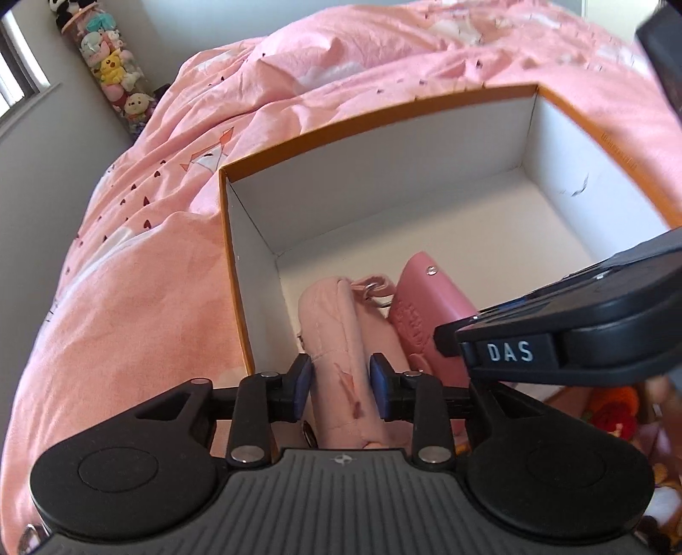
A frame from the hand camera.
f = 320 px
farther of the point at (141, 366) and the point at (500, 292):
point at (500, 292)
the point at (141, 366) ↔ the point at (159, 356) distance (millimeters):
16
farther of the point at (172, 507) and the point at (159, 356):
point at (159, 356)
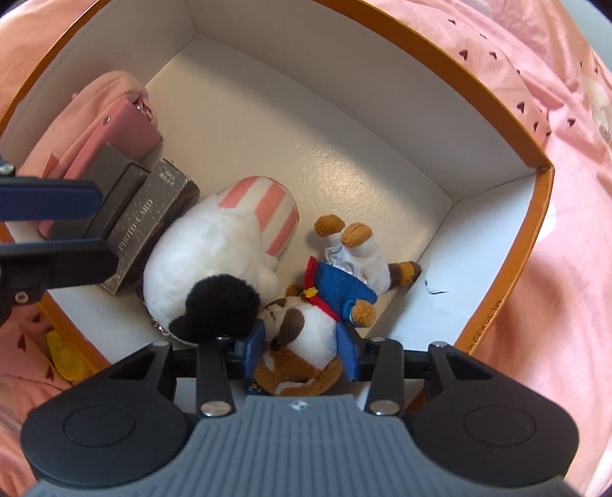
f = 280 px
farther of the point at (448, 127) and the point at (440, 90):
point at (448, 127)
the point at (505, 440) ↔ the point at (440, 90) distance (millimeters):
172
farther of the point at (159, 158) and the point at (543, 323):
point at (159, 158)
